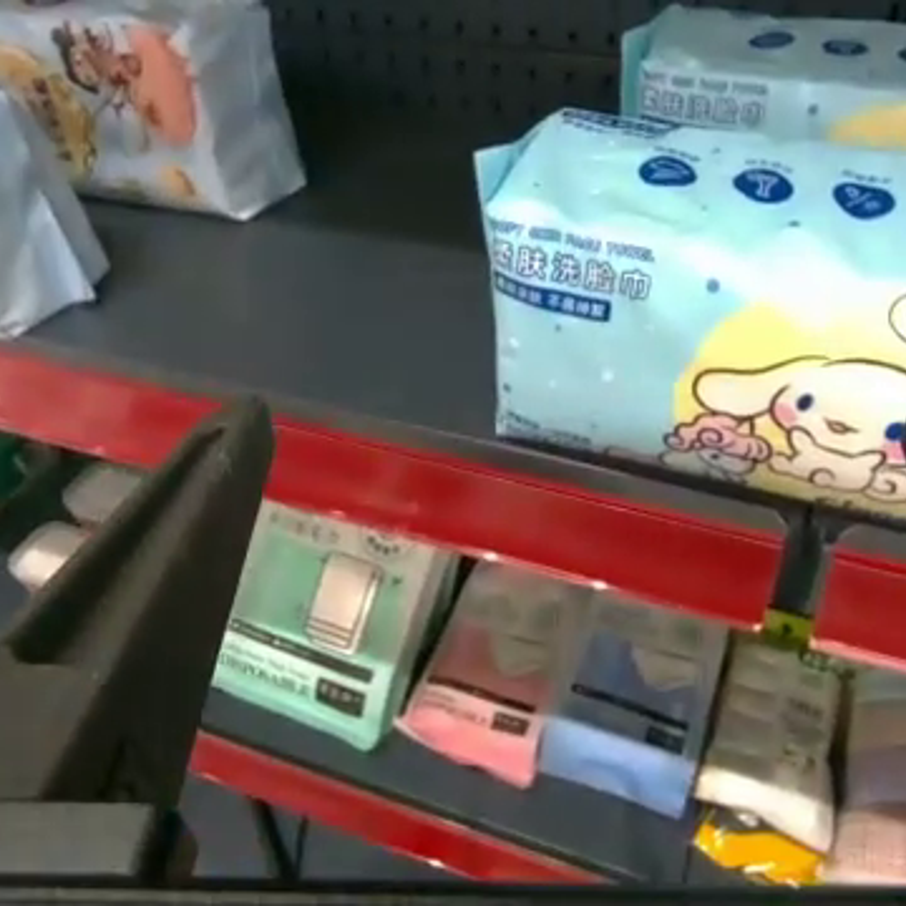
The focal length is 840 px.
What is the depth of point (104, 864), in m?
0.062
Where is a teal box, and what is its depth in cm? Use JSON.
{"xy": [341, 587], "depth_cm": 67.4}
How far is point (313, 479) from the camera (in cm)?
35.0
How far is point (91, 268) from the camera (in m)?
0.409
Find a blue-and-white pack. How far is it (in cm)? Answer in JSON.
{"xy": [756, 285], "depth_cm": 24.1}
